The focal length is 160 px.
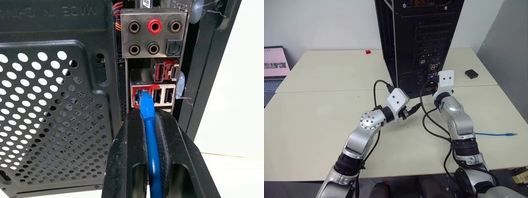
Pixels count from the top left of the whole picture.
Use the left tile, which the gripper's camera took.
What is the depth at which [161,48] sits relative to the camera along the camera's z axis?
0.100 m

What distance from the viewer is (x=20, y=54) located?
0.311ft

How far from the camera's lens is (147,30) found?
0.310 ft

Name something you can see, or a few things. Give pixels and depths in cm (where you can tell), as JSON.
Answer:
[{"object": "blue ethernet cable", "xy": [150, 139]}, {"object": "port", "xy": [140, 92], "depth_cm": 10.9}]

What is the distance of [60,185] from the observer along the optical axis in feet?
0.564

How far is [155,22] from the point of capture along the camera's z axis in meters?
0.093

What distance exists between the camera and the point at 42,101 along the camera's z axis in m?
0.116

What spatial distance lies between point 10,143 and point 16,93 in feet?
0.174

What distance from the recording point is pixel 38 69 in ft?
0.334

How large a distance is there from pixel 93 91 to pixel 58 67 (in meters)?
0.027

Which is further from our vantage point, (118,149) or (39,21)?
(39,21)

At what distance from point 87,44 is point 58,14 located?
0.069 ft

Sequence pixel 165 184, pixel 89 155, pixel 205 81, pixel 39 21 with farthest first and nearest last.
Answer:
pixel 89 155
pixel 205 81
pixel 39 21
pixel 165 184

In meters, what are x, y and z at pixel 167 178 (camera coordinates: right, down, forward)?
(0.014, 0.029, 0.061)

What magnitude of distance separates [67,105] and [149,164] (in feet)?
0.265

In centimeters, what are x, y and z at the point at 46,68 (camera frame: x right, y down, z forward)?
(-5.3, -1.9, 10.2)

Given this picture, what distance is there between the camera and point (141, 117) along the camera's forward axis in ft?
0.259

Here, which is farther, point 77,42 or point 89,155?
point 89,155
